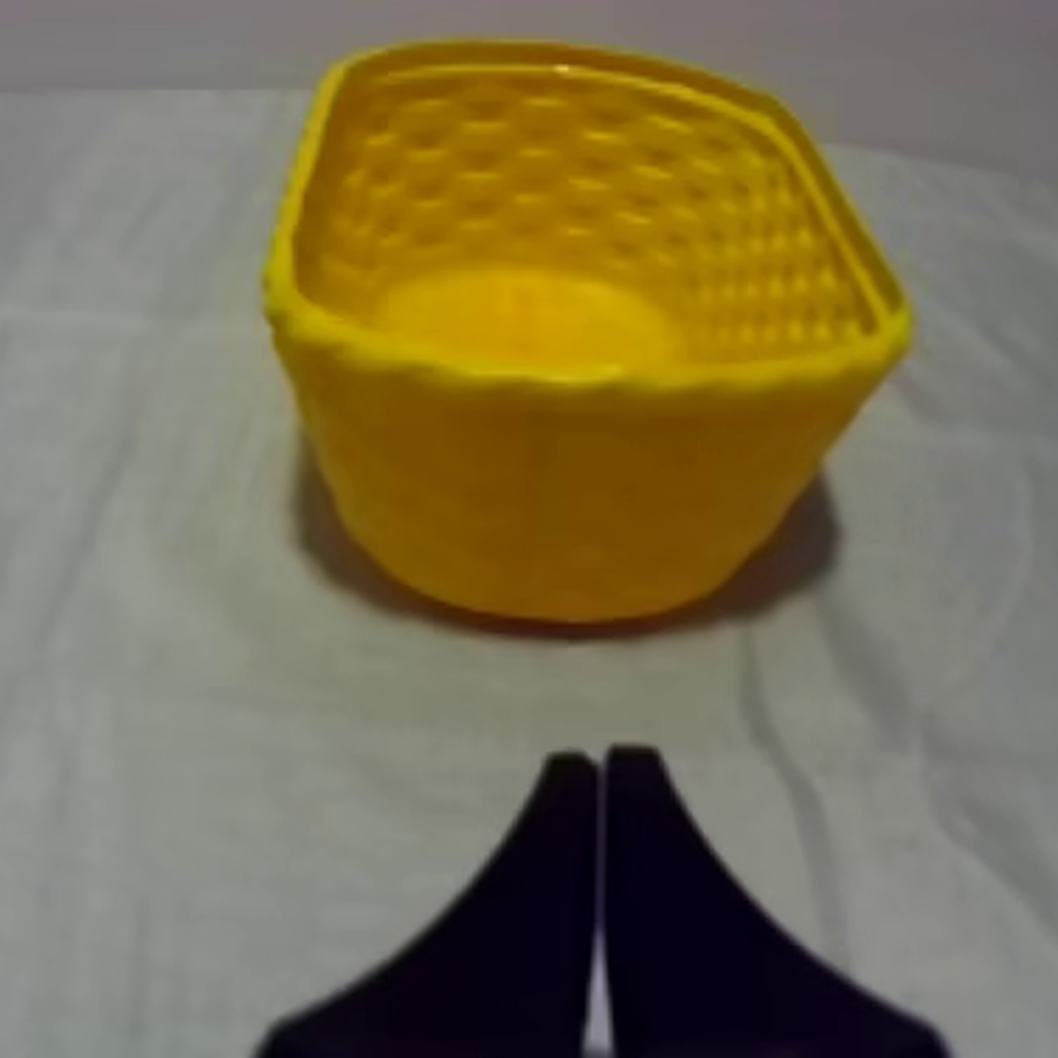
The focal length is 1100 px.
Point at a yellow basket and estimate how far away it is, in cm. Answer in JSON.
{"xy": [589, 313], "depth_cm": 45.3}
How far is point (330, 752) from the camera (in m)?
0.292
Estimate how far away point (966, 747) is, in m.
0.331
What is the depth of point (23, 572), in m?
0.313
